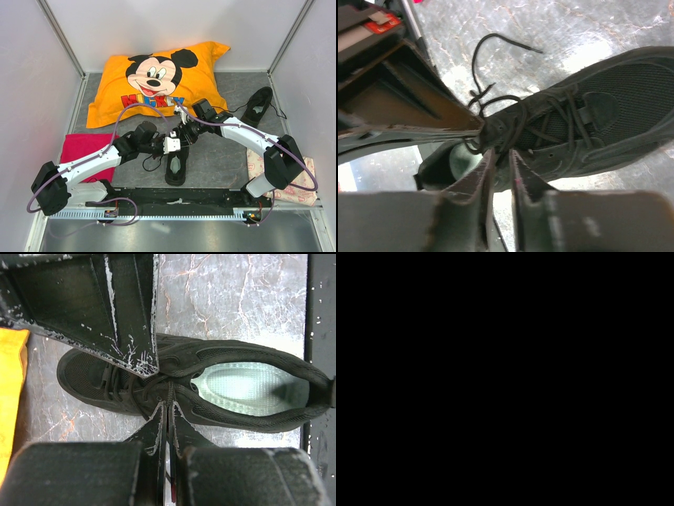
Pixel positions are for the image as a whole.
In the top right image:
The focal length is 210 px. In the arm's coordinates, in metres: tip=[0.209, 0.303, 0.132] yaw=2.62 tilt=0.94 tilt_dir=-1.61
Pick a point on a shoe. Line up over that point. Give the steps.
Shoe: pixel (611, 105)
Going straight down, the gripper lands at: (555, 137)
Gap right in the image: about 0.066 m
Gap up in the image: about 0.036 m
Image right, in the arm's axes = (cos(yaw), sin(yaw)) = (cos(2.62), sin(2.62)) = (-0.867, 0.498)
Image up, in the arm's axes = (-sin(yaw), cos(yaw)) = (-0.498, -0.867)
Move = gap right * image right + gap up * image up = 0.066 * (-0.867, 0.498) + 0.036 * (-0.498, -0.867) = (-0.075, 0.002) m
Goal = tip + move = (0.209, 0.303) + (-0.075, 0.002) = (0.134, 0.305) m
Length of the move = sqrt((-0.075)^2 + 0.002^2) = 0.075 m
Lined up to begin with (within 0.02 m)? 0.075 >= 0.02, so no
